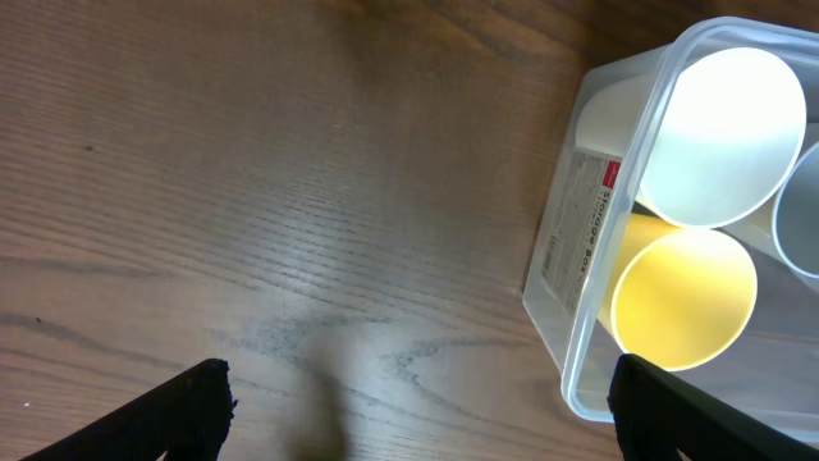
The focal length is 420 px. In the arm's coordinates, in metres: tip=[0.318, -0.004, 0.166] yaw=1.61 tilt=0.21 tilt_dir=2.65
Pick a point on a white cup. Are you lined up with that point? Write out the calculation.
White cup: pixel (732, 127)
Spot straight below the gripper: (381, 208)
Gap right in the picture ≈ 0.156 m
Gap up in the picture ≈ 0.054 m
Picture right, in the arm's axes = (cos(yaw), sin(yaw)) = (cos(1.61), sin(1.61)) = (-0.039, 0.999)
Picture up, in the arm's axes = (-sin(yaw), cos(yaw)) = (-0.999, -0.039)
Move = gap right · picture right + gap up · picture up = 0.156 · (-0.039, 0.999) + 0.054 · (-0.999, -0.039) = (-0.060, 0.154) m
Goal = tip + move = (0.318, -0.004) + (-0.060, 0.154) = (0.258, 0.150) m
Length of the move = √((-0.060)² + 0.154²) = 0.165 m
Lined up (within 0.02 m)? 0.165 ≥ 0.02, so no
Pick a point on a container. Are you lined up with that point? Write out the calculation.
Container: pixel (760, 377)
Spot straight below the gripper: (381, 208)
Gap right in the picture ≈ 0.306 m
Gap up in the picture ≈ -0.145 m
Picture right, in the arm's axes = (cos(yaw), sin(yaw)) = (cos(1.61), sin(1.61)) = (-0.039, 0.999)
Picture up, in the arm's axes = (-sin(yaw), cos(yaw)) = (-0.999, -0.039)
Move = gap right · picture right + gap up · picture up = 0.306 · (-0.039, 0.999) + (-0.145) · (-0.999, -0.039) = (0.133, 0.311) m
Goal = tip + move = (0.318, -0.004) + (0.133, 0.311) = (0.451, 0.307) m
Length of the move = √(0.133² + 0.311²) = 0.338 m
Lined up (within 0.02 m)? 0.338 ≥ 0.02, so no
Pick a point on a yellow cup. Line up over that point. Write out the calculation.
Yellow cup: pixel (681, 290)
Spot straight below the gripper: (381, 208)
Gap right in the picture ≈ 0.167 m
Gap up in the picture ≈ -0.036 m
Picture right, in the arm's axes = (cos(yaw), sin(yaw)) = (cos(1.61), sin(1.61)) = (-0.039, 0.999)
Picture up, in the arm's axes = (-sin(yaw), cos(yaw)) = (-0.999, -0.039)
Move = gap right · picture right + gap up · picture up = 0.167 · (-0.039, 0.999) + (-0.036) · (-0.999, -0.039) = (0.029, 0.168) m
Goal = tip + move = (0.318, -0.004) + (0.029, 0.168) = (0.347, 0.164) m
Length of the move = √(0.029² + 0.168²) = 0.170 m
Lined up to begin with (within 0.02 m)? 0.170 ≥ 0.02, so no
